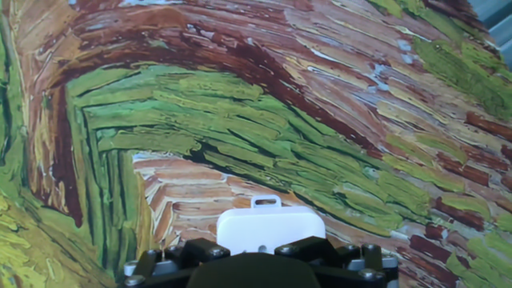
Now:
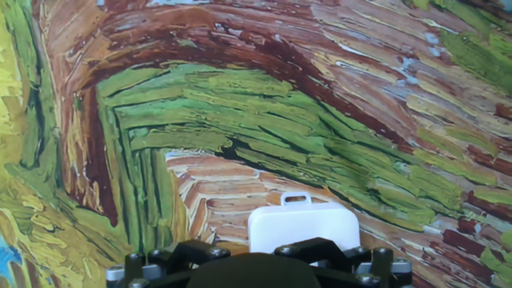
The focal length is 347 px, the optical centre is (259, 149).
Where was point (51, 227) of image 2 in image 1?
[15, 227]
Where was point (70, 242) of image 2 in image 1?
[34, 242]
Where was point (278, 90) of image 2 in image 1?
[249, 94]
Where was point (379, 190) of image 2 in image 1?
[346, 194]
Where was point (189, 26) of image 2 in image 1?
[160, 26]
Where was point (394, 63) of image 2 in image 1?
[365, 70]
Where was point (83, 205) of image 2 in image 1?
[48, 205]
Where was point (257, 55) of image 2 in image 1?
[228, 58]
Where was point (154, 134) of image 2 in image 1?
[122, 136]
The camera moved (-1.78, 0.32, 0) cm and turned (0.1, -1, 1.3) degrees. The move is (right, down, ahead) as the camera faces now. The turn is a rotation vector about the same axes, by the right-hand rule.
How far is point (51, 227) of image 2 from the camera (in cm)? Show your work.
Match in image 1: (15, 227)
Lens distortion: small
Without the rotation = (15, 227) rotated by (-0.1, 1, -1.3) degrees = (26, 232)
Shift in x = 26 - 51 = -25 px
Pixels from centre = 26 - 259 = -233 px
Depth = (focal length * move right - pixels from centre * move ahead) / shift = (347 * (-1.78) - (-233) * 0) / (-25) = (-617.66 - 0) / (-25) = -617.66 / (-25) = 24.7 cm
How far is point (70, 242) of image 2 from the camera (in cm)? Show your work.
Match in image 1: (34, 242)
Lens distortion: small
Without the rotation = (34, 242) rotated by (-0.1, 1, -1.3) degrees = (45, 247)
Shift in x = 45 - 70 = -25 px
Pixels from centre = 45 - 259 = -214 px
Depth = (focal length * move right - pixels from centre * move ahead) / shift = (347 * (-1.78) - (-214) * 0) / (-25) = (-617.66 - 0) / (-25) = -617.66 / (-25) = 24.7 cm
